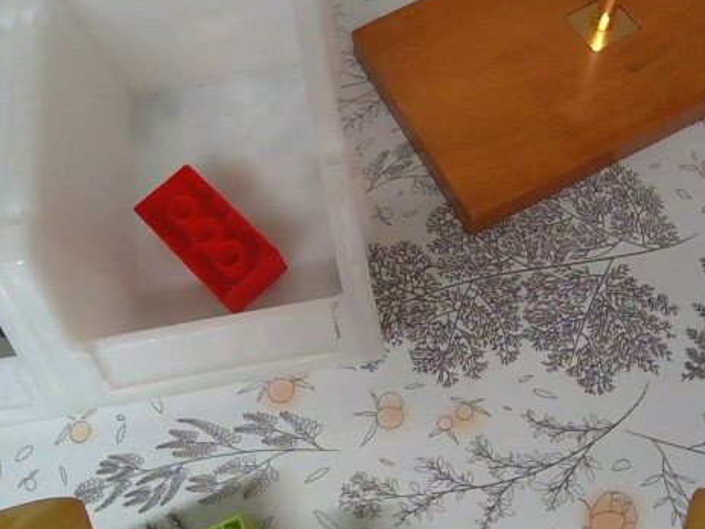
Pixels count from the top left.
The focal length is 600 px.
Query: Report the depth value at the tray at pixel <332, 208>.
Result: Approx. 19.7 cm
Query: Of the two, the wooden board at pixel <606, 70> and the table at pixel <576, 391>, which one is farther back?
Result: The wooden board
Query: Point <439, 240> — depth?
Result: Approx. 26.9 cm
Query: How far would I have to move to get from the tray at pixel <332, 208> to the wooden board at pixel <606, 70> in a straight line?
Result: Approx. 15.9 cm
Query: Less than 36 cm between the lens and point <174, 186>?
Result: Yep
